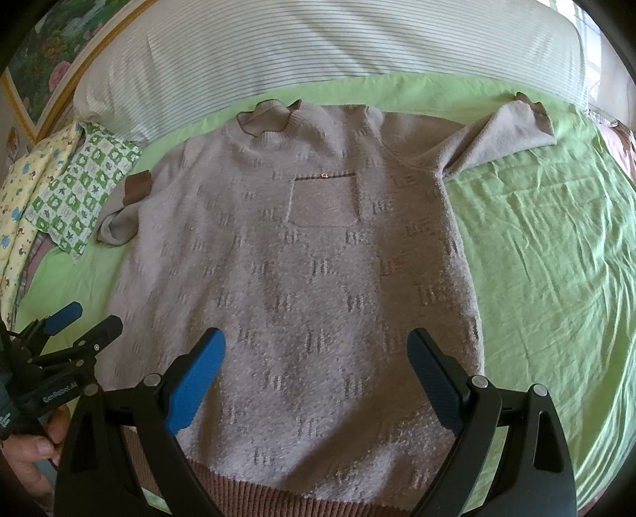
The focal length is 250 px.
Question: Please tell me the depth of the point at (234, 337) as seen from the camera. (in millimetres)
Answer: The depth at the point at (234, 337) is 188 mm.

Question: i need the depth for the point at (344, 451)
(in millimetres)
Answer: In camera coordinates, the point at (344, 451) has a depth of 131 mm.

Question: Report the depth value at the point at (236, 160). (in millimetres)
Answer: Measured from the camera, the point at (236, 160) is 318 mm away.

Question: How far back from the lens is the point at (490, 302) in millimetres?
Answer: The point at (490, 302) is at a depth of 167 mm.

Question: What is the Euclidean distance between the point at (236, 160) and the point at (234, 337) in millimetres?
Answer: In the real scene, the point at (236, 160) and the point at (234, 337) are separated by 253 mm, point to point.

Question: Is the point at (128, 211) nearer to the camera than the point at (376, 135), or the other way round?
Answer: Weighing the point at (376, 135) against the point at (128, 211) for camera distance, the nearer is the point at (376, 135).

